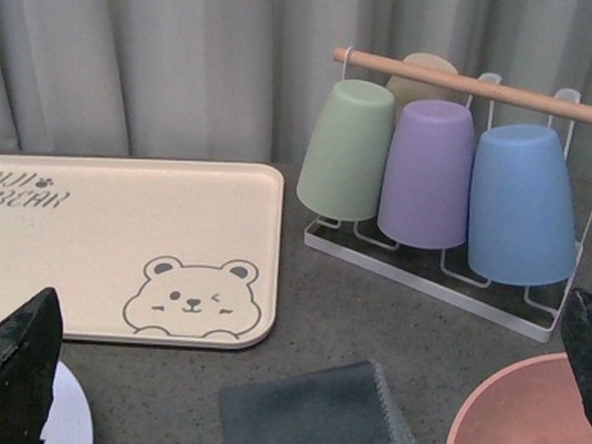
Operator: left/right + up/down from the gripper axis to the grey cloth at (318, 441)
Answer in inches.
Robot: Right 1.5 in, then down 11.3 in.
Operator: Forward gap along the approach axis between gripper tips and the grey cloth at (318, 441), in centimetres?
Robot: 18.0 cm.
